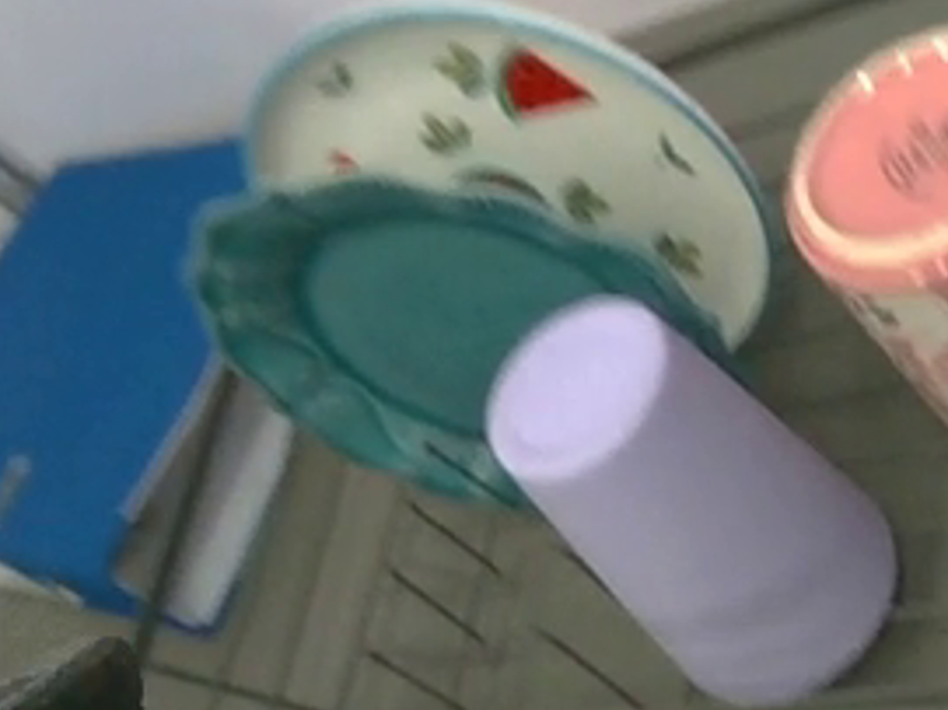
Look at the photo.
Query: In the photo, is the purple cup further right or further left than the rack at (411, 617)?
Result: right
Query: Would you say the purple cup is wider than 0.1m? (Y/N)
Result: N
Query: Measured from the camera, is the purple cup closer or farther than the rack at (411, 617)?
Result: closer
